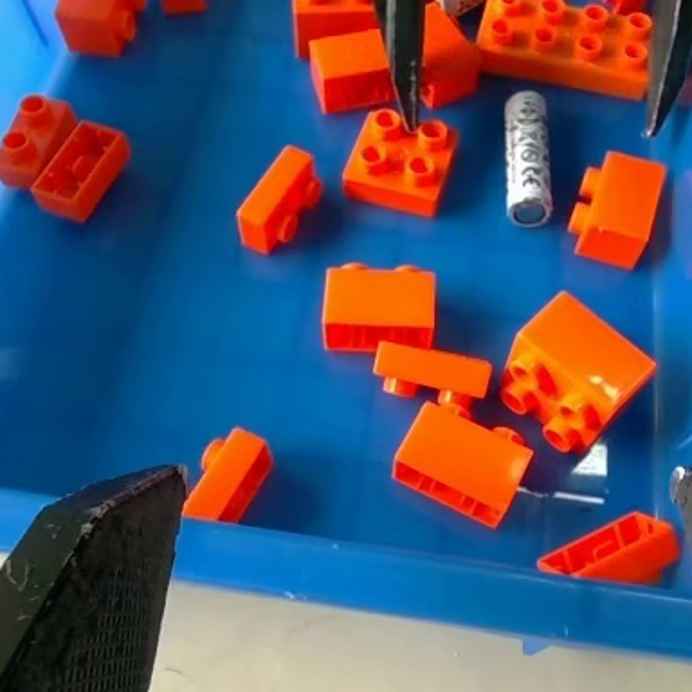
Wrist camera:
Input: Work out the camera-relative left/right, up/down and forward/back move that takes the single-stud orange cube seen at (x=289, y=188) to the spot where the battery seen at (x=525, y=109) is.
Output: Right 72 millimetres, up 30 millimetres, forward 14 millimetres.
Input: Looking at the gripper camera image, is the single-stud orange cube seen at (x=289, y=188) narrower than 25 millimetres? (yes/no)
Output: Yes.
